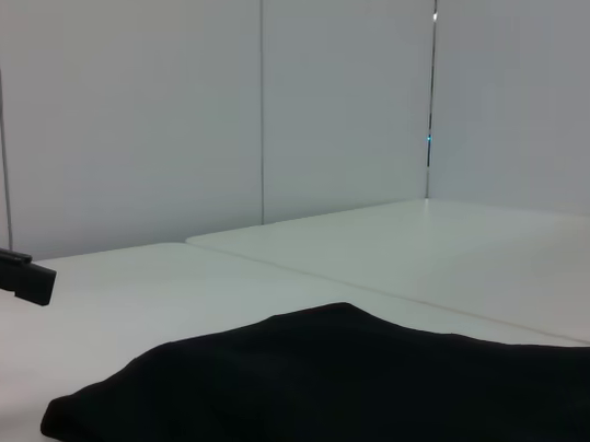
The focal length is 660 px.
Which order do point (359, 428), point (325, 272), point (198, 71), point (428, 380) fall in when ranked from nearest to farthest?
point (359, 428)
point (428, 380)
point (325, 272)
point (198, 71)

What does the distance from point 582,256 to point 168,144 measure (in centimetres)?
57.0

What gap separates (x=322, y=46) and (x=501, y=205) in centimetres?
43.0

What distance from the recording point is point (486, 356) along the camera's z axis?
46.2cm

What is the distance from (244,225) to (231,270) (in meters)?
0.311

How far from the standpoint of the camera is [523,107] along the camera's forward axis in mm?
1142

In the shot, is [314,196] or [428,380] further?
[314,196]

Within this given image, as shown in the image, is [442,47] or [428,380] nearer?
[428,380]

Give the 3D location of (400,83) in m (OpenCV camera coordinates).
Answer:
(0.193, -0.253, 1.223)

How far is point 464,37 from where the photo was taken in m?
1.204

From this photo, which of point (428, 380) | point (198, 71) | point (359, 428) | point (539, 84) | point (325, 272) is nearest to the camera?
point (359, 428)

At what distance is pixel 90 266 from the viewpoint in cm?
76.7

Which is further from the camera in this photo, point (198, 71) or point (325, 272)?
point (198, 71)

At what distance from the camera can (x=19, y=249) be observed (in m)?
0.840

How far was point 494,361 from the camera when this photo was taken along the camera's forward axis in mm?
455

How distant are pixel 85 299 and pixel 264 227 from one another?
427 mm

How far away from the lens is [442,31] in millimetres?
1235

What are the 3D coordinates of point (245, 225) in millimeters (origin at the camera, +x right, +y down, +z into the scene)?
(-79, 8, 1054)

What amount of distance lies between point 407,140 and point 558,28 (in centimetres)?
31.8

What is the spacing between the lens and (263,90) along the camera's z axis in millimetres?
1039

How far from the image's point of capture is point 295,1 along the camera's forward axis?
1.052 metres

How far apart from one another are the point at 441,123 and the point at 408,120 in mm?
66

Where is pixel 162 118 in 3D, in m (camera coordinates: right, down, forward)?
(-0.188, -0.146, 0.938)
